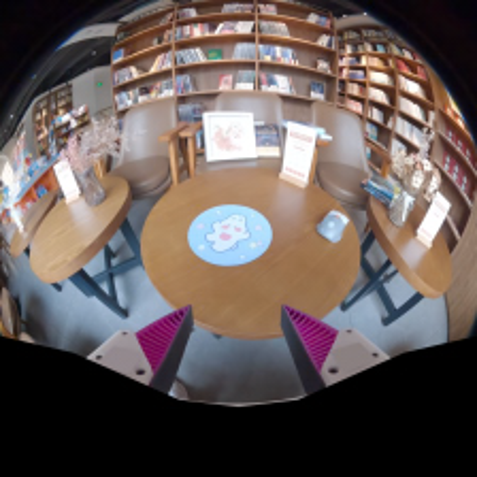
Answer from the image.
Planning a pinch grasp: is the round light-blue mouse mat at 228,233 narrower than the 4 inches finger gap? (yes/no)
no
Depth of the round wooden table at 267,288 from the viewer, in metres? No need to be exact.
0.35
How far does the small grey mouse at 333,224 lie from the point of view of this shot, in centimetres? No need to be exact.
42
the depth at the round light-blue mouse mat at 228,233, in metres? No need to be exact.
0.45
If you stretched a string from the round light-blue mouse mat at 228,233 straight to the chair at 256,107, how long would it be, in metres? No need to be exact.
0.96
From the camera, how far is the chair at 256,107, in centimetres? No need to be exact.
96
